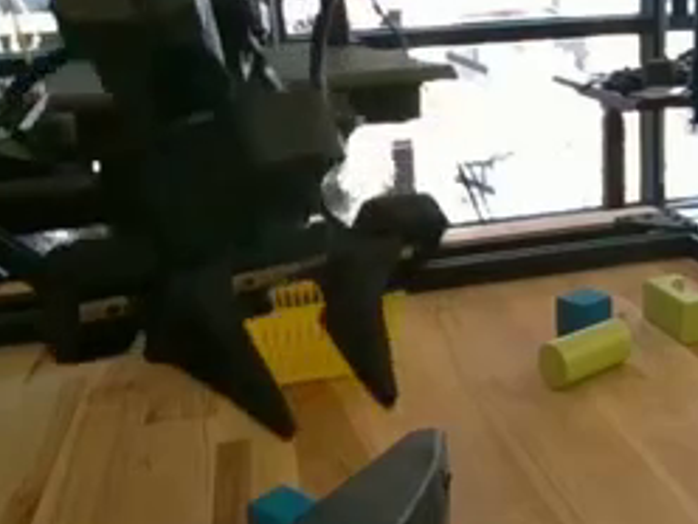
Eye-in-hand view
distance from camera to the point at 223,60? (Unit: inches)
The camera is 17 inches from the point at 223,60.
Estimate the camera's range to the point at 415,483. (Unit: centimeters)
It's 9 centimeters away.
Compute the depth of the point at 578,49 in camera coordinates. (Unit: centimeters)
The camera is 342 centimeters from the point at 578,49.
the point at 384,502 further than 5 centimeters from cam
Yep.
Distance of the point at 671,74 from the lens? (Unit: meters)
2.54 meters, roughly.
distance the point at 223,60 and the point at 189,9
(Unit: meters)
Estimated: 0.03 meters.
